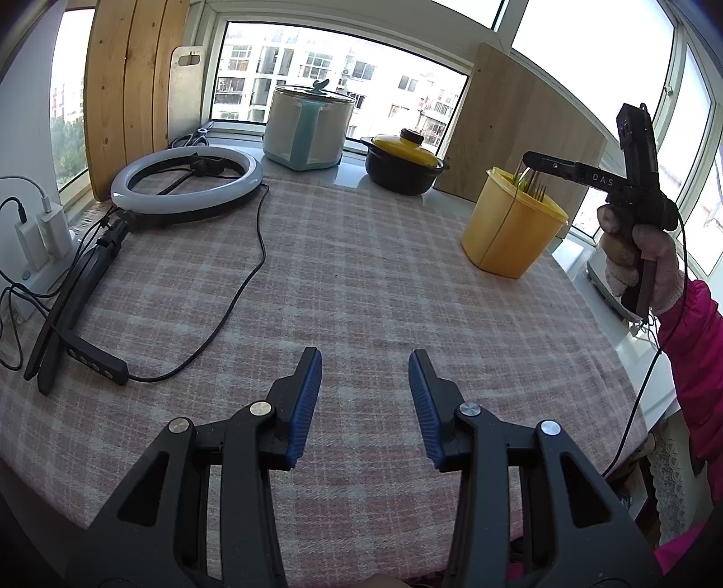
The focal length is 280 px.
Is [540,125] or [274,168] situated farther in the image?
[540,125]

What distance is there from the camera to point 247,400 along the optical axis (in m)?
0.180

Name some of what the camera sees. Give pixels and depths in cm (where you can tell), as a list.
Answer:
- power strip (38,277)
- electric pot (307,131): 40.9 cm
- ring light (185,181)
- holder (511,235): 36.1 cm
- yellow-lidded black pot (402,163): 48.3 cm

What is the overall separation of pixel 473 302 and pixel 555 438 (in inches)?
11.96

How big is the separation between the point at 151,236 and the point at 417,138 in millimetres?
500

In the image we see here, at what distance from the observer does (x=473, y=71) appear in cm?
46.6

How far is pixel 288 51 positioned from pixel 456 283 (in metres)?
0.659

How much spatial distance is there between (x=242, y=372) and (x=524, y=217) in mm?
384

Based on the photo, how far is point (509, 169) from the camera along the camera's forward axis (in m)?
0.620

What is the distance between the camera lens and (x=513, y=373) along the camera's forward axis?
27.4 cm

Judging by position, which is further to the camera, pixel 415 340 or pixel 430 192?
pixel 430 192

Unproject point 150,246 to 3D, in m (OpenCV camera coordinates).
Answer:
(-0.245, -0.045, 0.251)

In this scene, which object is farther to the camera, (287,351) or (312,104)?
(312,104)

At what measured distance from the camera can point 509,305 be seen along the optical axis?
36.9 centimetres

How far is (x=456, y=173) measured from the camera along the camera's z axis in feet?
2.042

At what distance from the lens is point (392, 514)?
145 mm

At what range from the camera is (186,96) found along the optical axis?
418 mm

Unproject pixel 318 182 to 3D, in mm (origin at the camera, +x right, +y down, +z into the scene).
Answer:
(-79, -185, 471)
